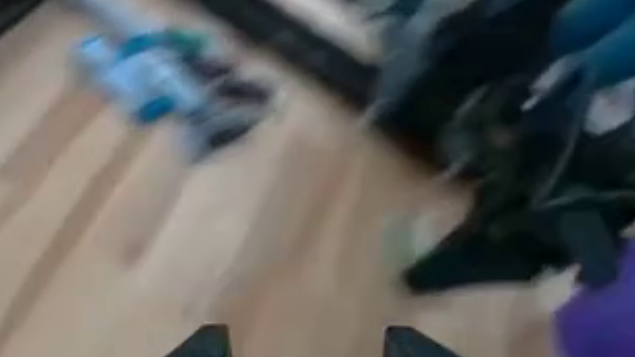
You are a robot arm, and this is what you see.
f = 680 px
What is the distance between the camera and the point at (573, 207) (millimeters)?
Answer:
352 mm
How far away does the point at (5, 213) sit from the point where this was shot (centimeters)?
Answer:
42 cm
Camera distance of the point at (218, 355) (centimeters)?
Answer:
9 cm
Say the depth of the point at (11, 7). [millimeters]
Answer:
540 mm
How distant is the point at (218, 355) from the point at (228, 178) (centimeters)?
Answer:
48 cm
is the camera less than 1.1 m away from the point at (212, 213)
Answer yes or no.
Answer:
yes
